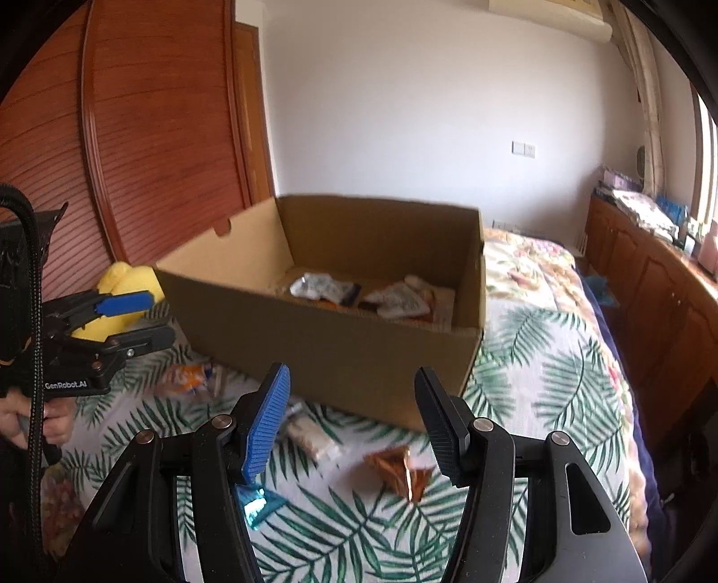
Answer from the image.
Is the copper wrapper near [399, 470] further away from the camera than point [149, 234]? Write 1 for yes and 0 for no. 0
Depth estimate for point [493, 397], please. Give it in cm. 22.7 centimetres.
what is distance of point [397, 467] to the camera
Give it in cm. 16.7 centimetres.
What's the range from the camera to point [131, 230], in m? 0.677 metres.
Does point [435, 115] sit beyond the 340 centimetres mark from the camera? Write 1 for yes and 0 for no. 0
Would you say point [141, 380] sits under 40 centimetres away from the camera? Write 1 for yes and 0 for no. 1
